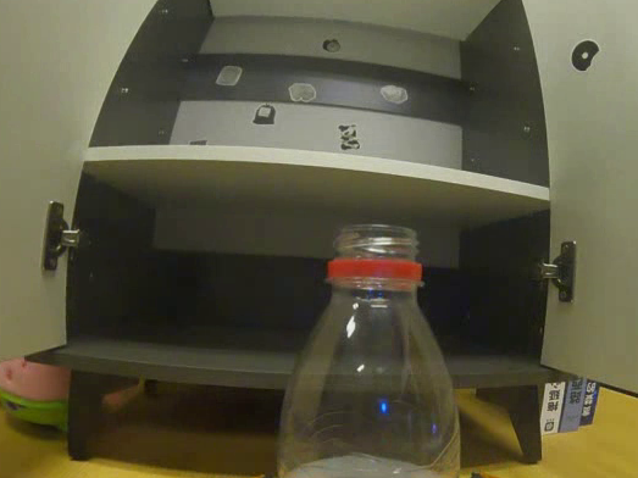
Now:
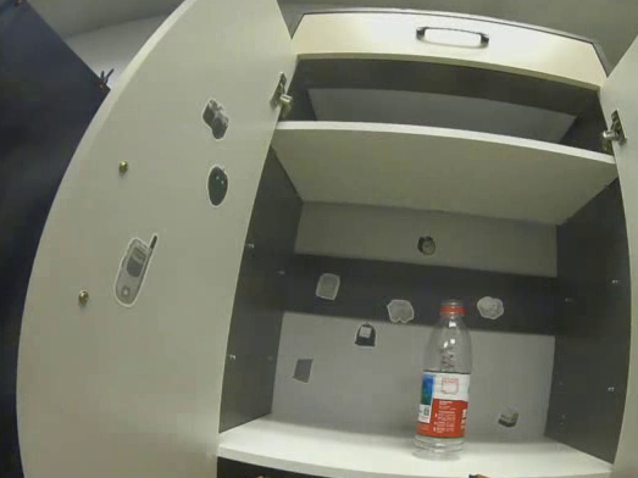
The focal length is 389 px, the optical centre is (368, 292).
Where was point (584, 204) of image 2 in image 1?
[485, 16]
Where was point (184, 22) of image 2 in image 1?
out of view
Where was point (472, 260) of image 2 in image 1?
[377, 58]
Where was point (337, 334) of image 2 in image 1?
[235, 115]
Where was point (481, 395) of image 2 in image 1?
hidden
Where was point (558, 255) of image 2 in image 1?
[462, 64]
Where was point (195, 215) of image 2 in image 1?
out of view
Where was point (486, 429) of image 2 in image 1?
hidden
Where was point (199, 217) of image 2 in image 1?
out of view
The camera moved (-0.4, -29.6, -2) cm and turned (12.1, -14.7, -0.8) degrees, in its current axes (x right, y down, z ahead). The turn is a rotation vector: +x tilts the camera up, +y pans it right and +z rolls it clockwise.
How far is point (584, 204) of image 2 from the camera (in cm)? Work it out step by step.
In image 1: (485, 16)
Lens distortion: too large to triangulate
Depth by eye ≈ 57.6 cm
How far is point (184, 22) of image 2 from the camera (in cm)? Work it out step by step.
In image 1: out of view, so can't triangulate
Depth by eye ≈ 23.3 cm
